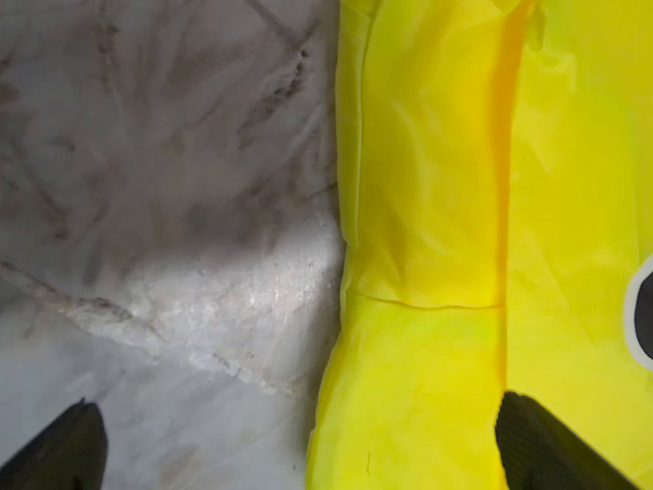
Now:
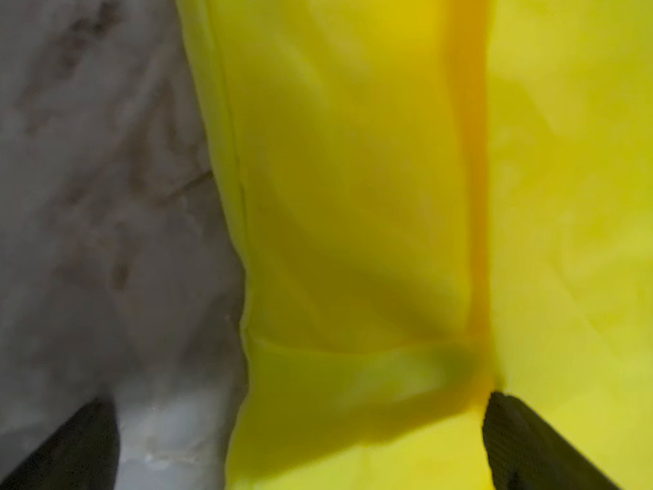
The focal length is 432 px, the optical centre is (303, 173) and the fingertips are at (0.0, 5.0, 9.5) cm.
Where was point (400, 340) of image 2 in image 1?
[449, 303]
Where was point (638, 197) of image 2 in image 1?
[602, 227]
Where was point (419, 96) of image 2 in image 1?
[467, 149]
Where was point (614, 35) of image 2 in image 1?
[584, 125]
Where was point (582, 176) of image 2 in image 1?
[565, 212]
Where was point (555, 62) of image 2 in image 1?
[549, 134]
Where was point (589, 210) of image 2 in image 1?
[571, 230]
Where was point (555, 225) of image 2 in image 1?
[549, 235]
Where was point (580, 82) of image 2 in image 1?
[563, 147]
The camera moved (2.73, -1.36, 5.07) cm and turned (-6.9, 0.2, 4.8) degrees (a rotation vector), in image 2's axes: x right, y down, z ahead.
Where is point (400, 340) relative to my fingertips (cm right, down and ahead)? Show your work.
In image 1: (449, 303)
Lens distortion: small
Without the rotation = (449, 303) rotated by (6.9, -0.2, -4.8) degrees = (451, 236)
Parallax in y = 236 - 340 = -104 px
Pixels from centre = 236 - 173 = 63 px
Depth = (focal length · move down - pixels from centre · move ahead) / parallax = (432 · (-1.36) - 63 · 5.07) / (-104) = (-587.52 - 319.41) / (-104) = -906.93 / (-104) = 8.7 cm
Right of the camera ≈ 2.0 cm
Down from the camera ≈ 3.1 cm
From the fingertips = (right, down, depth) - fingertips = (2.0, 3.1, 8.7) - (0.0, 5.0, 9.5) = (2.0, -1.9, -0.8) cm
Between the fingers? no
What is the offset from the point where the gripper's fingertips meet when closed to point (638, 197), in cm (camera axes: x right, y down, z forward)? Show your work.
In image 1: (602, 227)
Lens distortion: small, but non-square pixels can throw off triangulation
Depth by eye ≈ 10.1 cm
Right of the camera = (x - centre x) · depth / focal length = (638 - 303) · 10.1 / 432 = 7.8 cm
Down from the camera = (y - centre y) · depth / focal length = (197 - 173) · 10.1 / 432 = 0.6 cm
From the fingertips = (right, down, depth) - fingertips = (7.8, 0.6, 10.1) - (0.0, 5.0, 9.5) = (7.8, -4.4, 0.6) cm
Between the fingers? no
